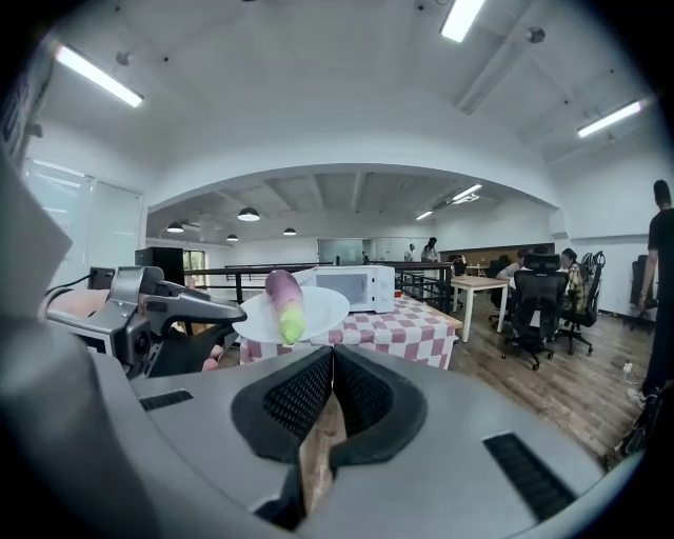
<question>How long would a straight line from point x=407, y=200 to point x=353, y=224 be?
(1) 13.7 ft
(2) 4.0 ft
(3) 7.4 ft
(4) 25.4 ft</question>
<answer>3</answer>
<question>Please report the distance between the lens and point x=278, y=138.
(1) 5.3 ft
(2) 9.0 ft
(3) 15.0 ft</question>
<answer>1</answer>
<question>Distance between point x=340, y=150 and point x=306, y=228 please
(1) 8.3 ft
(2) 16.0 ft</question>
<answer>2</answer>
<question>Which is closest to the camera between point x=418, y=182 and point x=326, y=252?
(1) point x=418, y=182
(2) point x=326, y=252</question>
<answer>1</answer>
<question>Which is farther from the spot the photo was taken from, point x=353, y=224 or point x=407, y=200?
(1) point x=407, y=200
(2) point x=353, y=224</question>
<answer>2</answer>
